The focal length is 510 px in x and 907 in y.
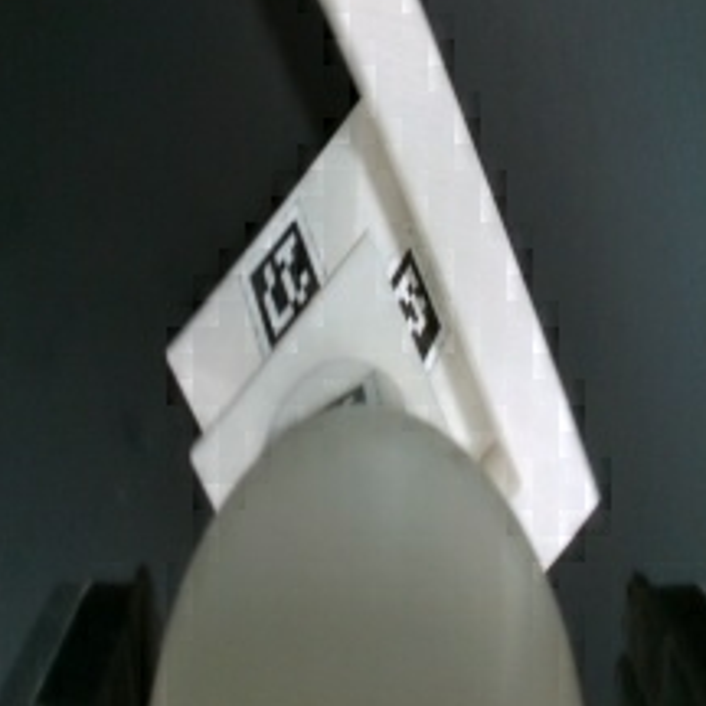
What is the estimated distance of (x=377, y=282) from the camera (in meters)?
0.129

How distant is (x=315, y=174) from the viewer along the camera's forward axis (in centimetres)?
17.4

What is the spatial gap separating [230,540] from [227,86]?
128 mm

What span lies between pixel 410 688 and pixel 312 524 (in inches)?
0.69

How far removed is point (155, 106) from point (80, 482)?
0.083m

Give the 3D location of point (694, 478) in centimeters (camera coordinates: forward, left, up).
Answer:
(20.9, -13.8, -2.9)

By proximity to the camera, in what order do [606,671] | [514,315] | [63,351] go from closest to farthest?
1. [514,315]
2. [63,351]
3. [606,671]

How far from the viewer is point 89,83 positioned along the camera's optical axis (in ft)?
0.578

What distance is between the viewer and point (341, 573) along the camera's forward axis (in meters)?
0.069

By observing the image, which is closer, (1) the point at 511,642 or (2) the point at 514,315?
(1) the point at 511,642

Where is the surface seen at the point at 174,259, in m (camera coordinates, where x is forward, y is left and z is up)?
(0.185, 0.064, 0.019)

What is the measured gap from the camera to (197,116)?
180 mm

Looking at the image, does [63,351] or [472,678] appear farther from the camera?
[63,351]

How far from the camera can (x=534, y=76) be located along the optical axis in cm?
18.6

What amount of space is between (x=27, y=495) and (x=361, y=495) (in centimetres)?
17.1

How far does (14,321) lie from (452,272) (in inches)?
6.02

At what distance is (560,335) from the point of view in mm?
198

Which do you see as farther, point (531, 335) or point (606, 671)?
point (606, 671)

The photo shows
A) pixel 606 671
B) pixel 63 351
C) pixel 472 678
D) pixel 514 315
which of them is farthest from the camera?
pixel 606 671

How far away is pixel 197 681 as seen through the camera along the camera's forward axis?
6.9 cm

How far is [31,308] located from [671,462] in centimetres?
24.5

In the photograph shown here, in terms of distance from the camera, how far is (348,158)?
17.1 cm

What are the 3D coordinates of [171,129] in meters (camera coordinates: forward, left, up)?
(0.180, 0.063, 0.044)
